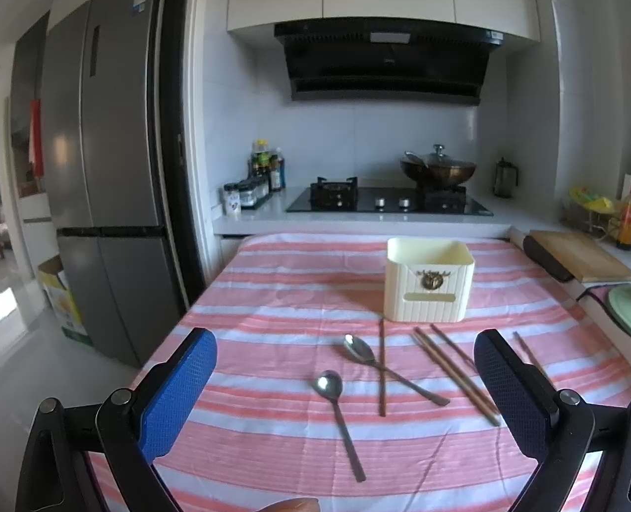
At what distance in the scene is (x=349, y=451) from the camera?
317 millimetres

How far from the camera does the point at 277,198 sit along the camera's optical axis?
50.74 inches

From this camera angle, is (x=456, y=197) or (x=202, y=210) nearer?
(x=202, y=210)

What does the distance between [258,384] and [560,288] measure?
0.704m

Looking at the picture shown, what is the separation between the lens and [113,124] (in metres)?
0.893

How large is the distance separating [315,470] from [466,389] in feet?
0.802

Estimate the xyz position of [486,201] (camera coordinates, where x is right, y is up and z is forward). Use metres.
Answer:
(0.739, 0.233, 1.167)

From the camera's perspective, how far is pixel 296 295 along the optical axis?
0.667 metres

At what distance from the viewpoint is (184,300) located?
1.120 metres

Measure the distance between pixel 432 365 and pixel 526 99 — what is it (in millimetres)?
1260

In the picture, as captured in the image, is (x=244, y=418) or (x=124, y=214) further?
(x=124, y=214)

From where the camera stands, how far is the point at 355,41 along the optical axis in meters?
1.016

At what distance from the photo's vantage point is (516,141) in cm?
114.3

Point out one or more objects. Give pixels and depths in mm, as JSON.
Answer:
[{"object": "fridge", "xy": [104, 214], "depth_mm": 1049}, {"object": "cream utensil holder", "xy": [429, 279], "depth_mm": 508}, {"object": "hob", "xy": [387, 201], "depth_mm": 1169}, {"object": "pink-and-white striped table", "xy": [273, 313], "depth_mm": 609}]

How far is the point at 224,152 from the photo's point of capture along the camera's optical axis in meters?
1.099

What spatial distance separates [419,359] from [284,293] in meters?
0.334

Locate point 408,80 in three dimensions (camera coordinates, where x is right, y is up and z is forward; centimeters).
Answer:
(39.4, 77.1, 113.7)

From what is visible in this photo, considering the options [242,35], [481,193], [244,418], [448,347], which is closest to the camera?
[244,418]
